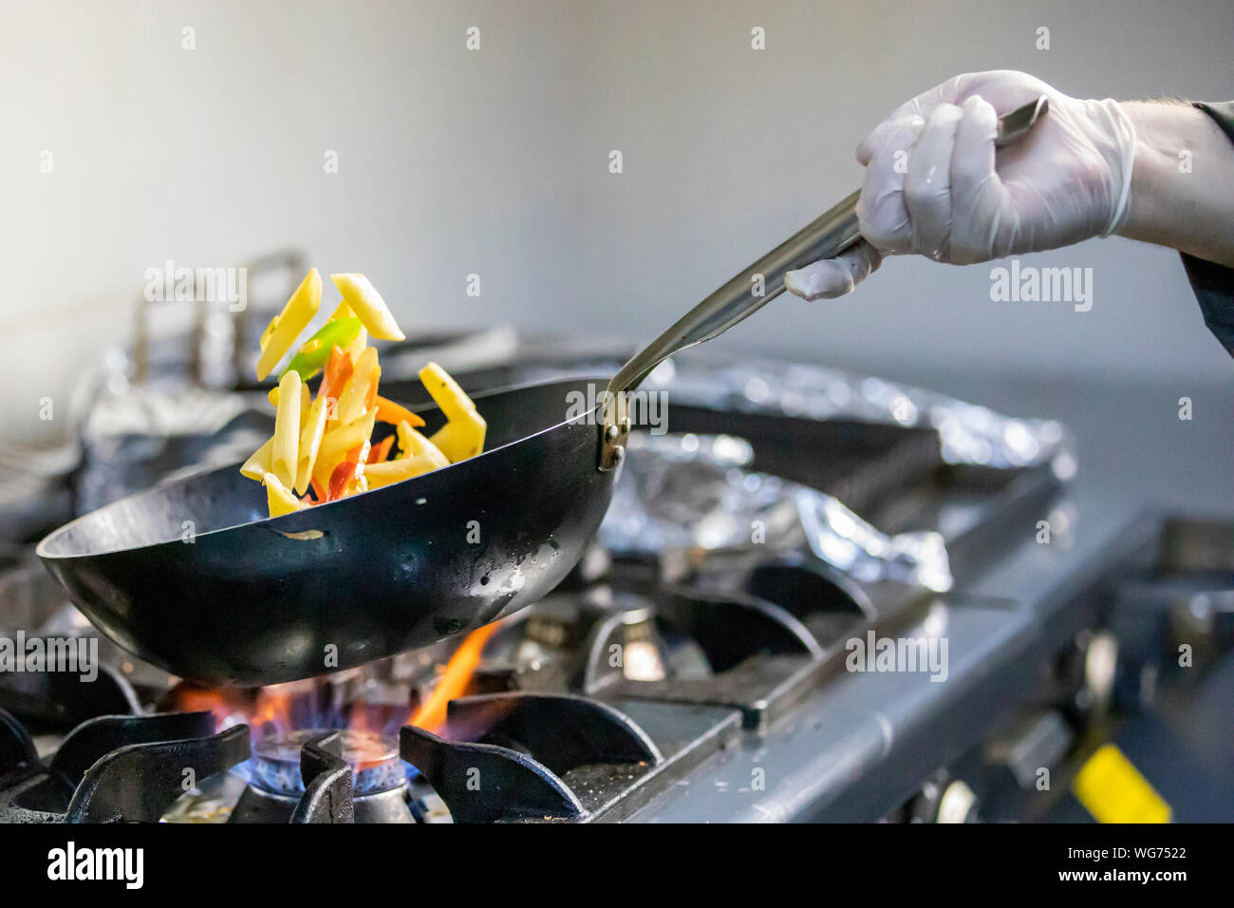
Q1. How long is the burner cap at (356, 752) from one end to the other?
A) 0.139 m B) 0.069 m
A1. B) 0.069 m

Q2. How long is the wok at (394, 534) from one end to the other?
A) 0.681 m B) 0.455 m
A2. B) 0.455 m

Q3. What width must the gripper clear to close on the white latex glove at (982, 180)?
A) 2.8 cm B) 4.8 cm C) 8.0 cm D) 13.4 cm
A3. C) 8.0 cm

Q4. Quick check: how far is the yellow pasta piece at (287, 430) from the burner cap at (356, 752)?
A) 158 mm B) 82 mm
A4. A) 158 mm

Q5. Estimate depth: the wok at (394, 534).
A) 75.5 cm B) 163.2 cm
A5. A) 75.5 cm

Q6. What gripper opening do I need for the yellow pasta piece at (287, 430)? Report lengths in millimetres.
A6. 11 mm

